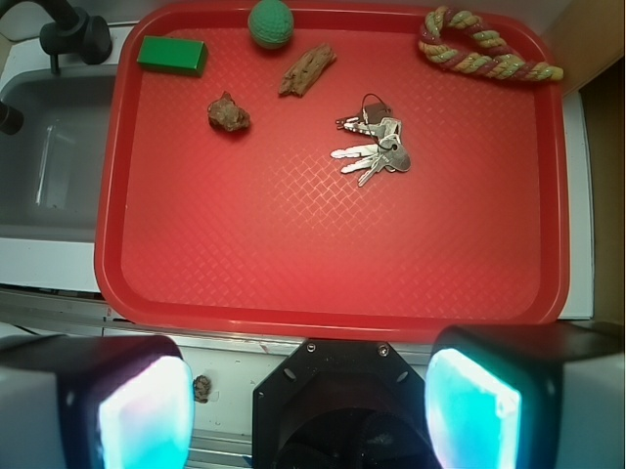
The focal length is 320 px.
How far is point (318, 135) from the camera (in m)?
0.29
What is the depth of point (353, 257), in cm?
27.6
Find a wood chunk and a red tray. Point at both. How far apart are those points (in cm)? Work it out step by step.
Wood chunk: pixel (305, 67), depth ≈ 28.1 cm
Red tray: pixel (293, 264), depth ≈ 27.8 cm
Gap in the image plane ≈ 17.4 cm
Depth gap = 28.1 - 27.8 = 0.3 cm
Total distance = sqrt(gap in the image plane^2 + depth gap^2) = sqrt(17.4^2 + 0.3^2) = 17.4 cm
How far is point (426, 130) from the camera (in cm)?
28.4
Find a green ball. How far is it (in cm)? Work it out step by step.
Position in the image: (270, 21)
Edge pixels: (247, 24), (293, 24)
Size in pixels = 293 - 247 = 46 px
Real size ≈ 4.0 cm
Depth = focal length * real size / size in pixels = 320 * 4.0 / 46 = 27.8 cm
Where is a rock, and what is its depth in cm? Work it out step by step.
Position in the image: (228, 114)
Edge pixels: (212, 102), (240, 129)
Size in pixels = sqrt((240 - 212)^2 + (129 - 102)^2) = 39 px
Real size ≈ 3.3 cm
Depth = focal length * real size / size in pixels = 320 * 3.3 / 39 = 27.1 cm
